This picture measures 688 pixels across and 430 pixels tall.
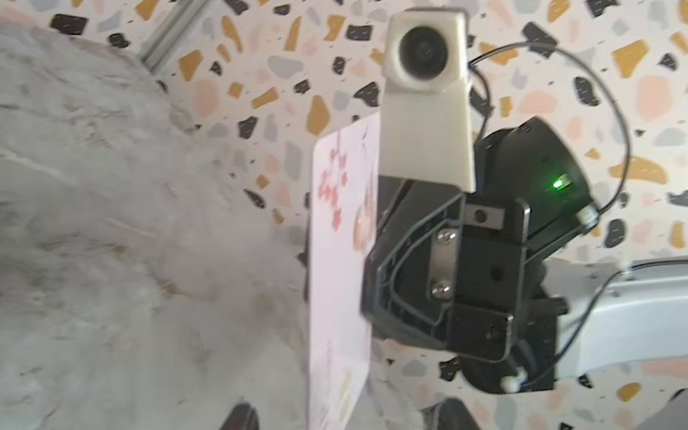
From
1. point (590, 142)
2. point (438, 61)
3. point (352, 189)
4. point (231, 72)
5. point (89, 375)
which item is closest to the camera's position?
point (352, 189)

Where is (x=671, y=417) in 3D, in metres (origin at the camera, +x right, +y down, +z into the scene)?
(0.263, 0.149, 0.394)

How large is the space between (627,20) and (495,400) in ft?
1.822

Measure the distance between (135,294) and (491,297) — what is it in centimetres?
33.2

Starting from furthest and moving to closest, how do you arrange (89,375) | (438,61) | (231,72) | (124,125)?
(231,72)
(124,125)
(89,375)
(438,61)

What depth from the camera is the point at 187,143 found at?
0.686 m

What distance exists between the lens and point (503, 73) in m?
0.691

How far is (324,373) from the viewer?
12.2 cm

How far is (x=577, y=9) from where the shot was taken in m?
0.650

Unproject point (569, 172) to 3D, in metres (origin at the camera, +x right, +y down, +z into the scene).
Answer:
(0.128, -0.023, 0.265)

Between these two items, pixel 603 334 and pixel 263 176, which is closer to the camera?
pixel 603 334

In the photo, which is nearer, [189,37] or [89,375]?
[89,375]

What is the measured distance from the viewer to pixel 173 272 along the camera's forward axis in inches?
19.24

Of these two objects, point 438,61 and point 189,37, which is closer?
point 438,61

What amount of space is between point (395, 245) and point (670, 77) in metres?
0.675

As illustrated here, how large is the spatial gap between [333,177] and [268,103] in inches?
27.56

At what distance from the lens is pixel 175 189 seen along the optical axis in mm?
584

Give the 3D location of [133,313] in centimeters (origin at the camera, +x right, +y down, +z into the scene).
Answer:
(-18.0, 7.6, 41.7)

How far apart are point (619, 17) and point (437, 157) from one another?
0.599 m

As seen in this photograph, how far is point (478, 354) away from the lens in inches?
8.13

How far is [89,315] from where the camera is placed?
1.252 ft

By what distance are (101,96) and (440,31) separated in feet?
1.721

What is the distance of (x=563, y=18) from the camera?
0.657 m
